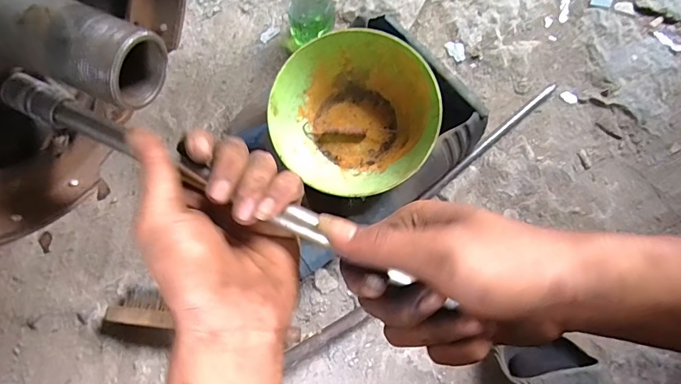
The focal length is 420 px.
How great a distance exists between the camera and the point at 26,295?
1.792 ft

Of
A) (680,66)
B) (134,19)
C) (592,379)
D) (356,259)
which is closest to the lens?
(356,259)

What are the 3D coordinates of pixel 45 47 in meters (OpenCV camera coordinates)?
(-0.137, -0.067, 0.196)

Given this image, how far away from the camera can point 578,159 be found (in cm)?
60.5

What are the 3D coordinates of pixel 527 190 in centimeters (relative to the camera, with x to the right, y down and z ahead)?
(26.1, -0.2, 59.0)

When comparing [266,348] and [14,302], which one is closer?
[266,348]

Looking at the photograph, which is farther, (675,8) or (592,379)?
(675,8)

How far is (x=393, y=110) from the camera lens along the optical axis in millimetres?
547

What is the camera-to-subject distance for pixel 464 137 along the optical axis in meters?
0.530

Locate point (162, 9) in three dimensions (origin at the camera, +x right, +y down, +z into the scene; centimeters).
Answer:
(-13.4, -13.8, 31.8)

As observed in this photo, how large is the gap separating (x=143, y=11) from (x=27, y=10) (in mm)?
118

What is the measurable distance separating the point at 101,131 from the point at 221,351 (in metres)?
0.148

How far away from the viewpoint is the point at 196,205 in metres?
0.243

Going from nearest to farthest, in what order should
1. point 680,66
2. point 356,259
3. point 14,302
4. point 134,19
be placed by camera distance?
point 356,259
point 134,19
point 14,302
point 680,66

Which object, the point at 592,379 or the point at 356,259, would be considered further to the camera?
the point at 592,379

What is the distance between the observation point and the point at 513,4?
0.668 m

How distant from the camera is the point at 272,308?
0.222 m

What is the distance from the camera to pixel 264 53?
64.3cm

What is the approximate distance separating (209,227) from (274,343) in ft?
0.233

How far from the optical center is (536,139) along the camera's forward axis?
2.010 feet

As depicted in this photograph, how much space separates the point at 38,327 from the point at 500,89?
0.715 meters

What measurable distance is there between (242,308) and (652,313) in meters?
0.200

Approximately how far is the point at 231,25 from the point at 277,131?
25.6cm
